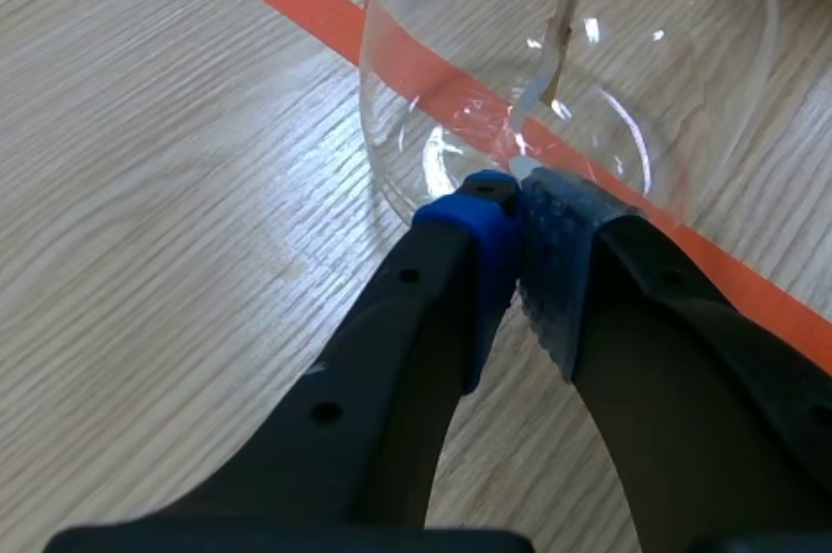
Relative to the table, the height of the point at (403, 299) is 89 millimeters.
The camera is 168 millimeters above the table.
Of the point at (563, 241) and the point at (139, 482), the point at (139, 482) is lower.
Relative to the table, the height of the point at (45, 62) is 0 millimeters.
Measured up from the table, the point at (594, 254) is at 79 millimeters.
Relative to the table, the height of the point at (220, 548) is 119 millimeters.
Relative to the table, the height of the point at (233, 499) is 106 millimeters.
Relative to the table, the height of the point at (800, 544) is 120 millimeters.
